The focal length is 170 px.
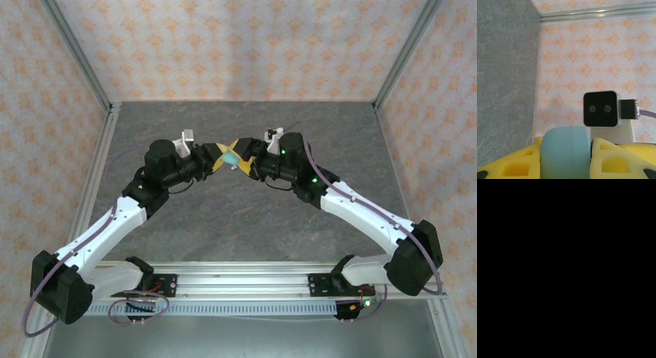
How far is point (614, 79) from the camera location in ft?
2.463

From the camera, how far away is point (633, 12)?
2.484 ft

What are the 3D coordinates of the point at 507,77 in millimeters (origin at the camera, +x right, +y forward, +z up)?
(-189, 544, 38)

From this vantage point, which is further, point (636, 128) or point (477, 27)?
point (636, 128)

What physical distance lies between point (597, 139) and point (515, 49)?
56.2 centimetres

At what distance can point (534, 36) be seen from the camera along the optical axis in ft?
2.460

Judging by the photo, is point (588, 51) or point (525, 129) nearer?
point (525, 129)

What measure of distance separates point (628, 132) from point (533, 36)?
0.649 meters

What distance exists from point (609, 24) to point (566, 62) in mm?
261

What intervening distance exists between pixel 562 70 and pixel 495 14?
1.304ft

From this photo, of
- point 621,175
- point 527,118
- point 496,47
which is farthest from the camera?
point 527,118

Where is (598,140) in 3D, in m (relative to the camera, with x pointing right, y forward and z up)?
(0.016, 0.087, -0.026)

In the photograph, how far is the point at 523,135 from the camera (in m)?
0.656

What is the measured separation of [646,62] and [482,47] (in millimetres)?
631

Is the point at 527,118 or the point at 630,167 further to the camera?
the point at 527,118

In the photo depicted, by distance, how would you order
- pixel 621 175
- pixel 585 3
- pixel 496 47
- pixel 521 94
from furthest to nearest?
pixel 585 3 → pixel 521 94 → pixel 496 47 → pixel 621 175

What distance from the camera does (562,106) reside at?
2.575 feet

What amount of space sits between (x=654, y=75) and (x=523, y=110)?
55.2cm

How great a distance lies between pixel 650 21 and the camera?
748 mm

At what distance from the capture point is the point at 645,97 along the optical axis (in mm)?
715

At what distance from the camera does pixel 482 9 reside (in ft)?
1.398

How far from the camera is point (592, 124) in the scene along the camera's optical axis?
0.203m

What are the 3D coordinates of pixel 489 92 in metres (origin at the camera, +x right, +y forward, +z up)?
(-0.209, 0.463, -0.009)
